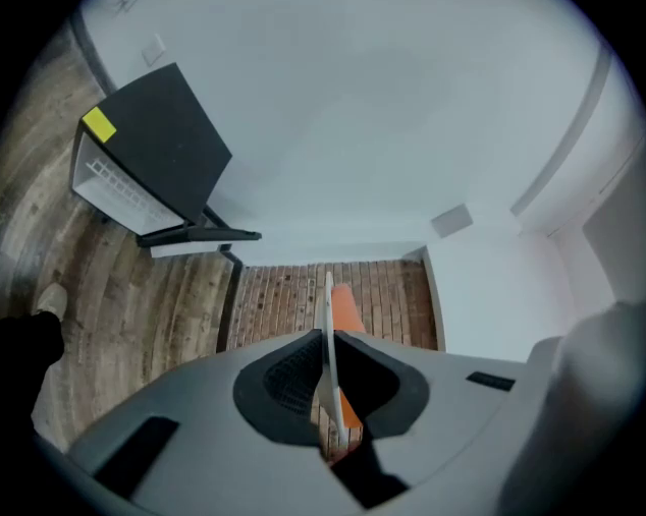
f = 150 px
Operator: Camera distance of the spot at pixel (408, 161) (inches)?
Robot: 21.3 in
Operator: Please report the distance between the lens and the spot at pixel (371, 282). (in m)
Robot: 0.963 m
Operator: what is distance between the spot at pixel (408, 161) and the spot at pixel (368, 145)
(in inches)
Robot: 7.6 in
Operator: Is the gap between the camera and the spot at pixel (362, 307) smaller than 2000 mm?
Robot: Yes
